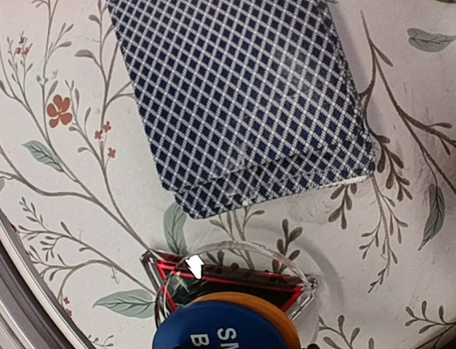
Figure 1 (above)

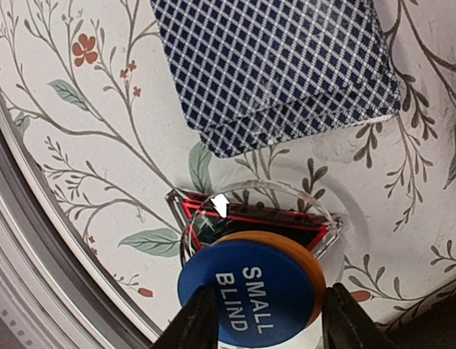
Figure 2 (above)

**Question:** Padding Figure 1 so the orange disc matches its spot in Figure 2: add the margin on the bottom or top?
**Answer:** bottom

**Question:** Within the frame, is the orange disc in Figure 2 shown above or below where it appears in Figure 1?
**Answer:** above

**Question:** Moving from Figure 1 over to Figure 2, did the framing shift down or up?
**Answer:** down

